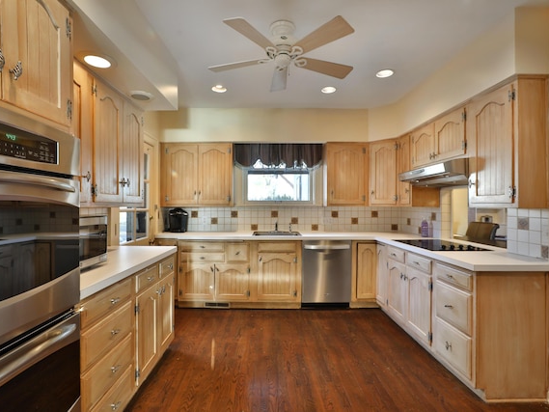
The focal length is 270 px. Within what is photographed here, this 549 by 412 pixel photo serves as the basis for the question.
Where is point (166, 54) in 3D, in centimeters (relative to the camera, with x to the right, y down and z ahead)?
(-89, -125, 219)

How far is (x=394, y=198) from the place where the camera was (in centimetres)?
345

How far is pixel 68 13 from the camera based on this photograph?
1.20 meters

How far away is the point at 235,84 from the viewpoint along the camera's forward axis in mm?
2841

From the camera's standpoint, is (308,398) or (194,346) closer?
(308,398)

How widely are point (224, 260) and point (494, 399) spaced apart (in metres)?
2.64

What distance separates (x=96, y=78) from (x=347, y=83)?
90.8 inches

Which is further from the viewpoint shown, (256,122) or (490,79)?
(256,122)

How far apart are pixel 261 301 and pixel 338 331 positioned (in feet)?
3.21

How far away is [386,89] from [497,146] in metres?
1.40

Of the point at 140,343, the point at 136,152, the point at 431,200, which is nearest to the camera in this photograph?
the point at 140,343

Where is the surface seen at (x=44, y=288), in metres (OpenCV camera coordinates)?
(-0.82, 0.29, 0.93)

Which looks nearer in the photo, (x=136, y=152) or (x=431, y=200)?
(x=136, y=152)

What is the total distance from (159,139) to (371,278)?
3272mm

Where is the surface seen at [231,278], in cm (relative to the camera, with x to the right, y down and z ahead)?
(-54, 90, 333)

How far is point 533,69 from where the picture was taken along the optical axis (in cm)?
183

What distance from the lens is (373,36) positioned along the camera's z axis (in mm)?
2075

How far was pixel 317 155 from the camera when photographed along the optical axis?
3.84 m

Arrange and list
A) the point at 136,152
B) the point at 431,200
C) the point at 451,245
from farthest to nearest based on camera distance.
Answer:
the point at 431,200 > the point at 451,245 > the point at 136,152

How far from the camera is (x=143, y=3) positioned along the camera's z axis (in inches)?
66.7

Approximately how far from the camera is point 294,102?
3.42m

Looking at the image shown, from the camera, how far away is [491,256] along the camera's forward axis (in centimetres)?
210

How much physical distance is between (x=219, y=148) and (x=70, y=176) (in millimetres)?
2610
